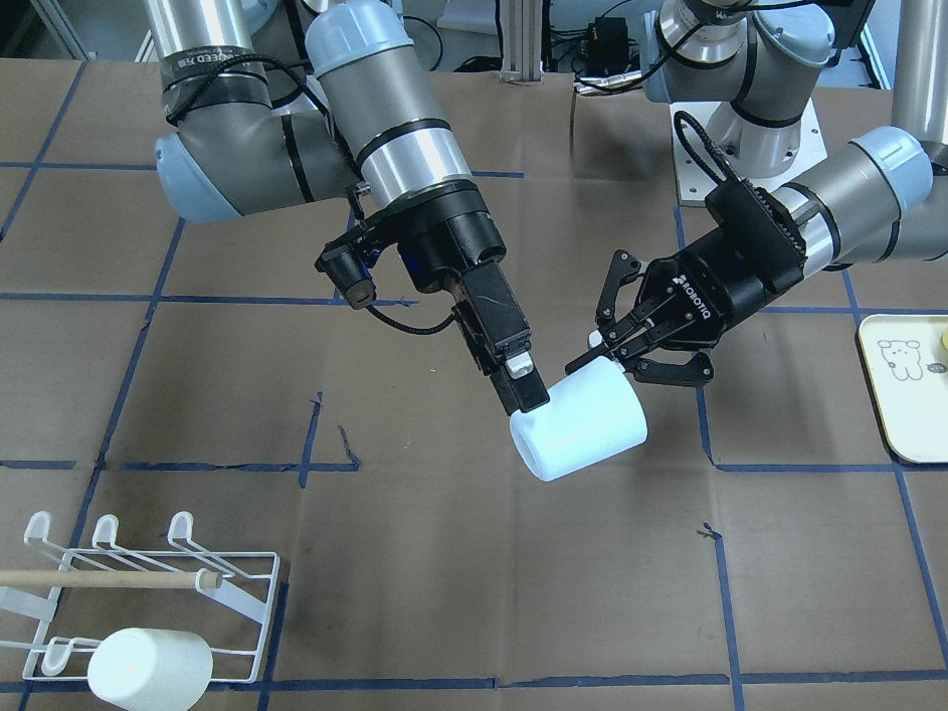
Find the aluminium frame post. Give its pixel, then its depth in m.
(522, 16), 1.093 m
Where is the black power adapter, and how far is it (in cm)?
(611, 48), 221.8 cm
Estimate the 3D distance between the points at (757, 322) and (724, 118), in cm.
33.4
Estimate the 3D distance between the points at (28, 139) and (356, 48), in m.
0.917
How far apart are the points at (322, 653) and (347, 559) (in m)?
0.100
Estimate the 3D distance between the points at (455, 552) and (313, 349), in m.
0.335
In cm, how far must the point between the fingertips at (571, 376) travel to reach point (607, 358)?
3.4
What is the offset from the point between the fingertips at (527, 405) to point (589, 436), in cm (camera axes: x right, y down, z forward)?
4.7, 2.2, -1.6
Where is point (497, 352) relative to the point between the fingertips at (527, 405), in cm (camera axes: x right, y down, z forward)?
-1.7, -4.0, -5.7
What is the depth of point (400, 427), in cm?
87.0
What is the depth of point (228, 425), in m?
0.863
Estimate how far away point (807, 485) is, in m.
0.861
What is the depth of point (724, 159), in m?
1.100
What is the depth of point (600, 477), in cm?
85.0
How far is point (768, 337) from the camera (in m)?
0.962
